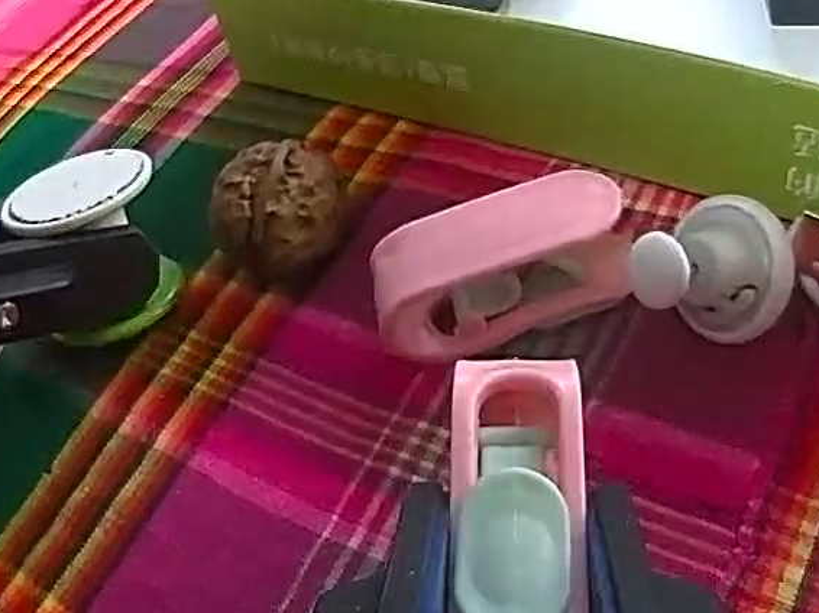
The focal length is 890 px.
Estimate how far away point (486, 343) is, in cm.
16.0
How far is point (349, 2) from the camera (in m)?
0.19
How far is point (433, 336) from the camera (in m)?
0.16
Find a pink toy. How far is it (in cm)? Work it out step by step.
Pixel: (515, 260)
Edge pixels: (377, 310), (616, 228)
Span in pixels = sqrt((616 - 377)^2 + (310 - 228)^2) = 253 px
Actual span ≈ 4.3 cm
Distance = focal length * actual span / span in pixels = 890 * 4.3 / 253 = 15.1 cm
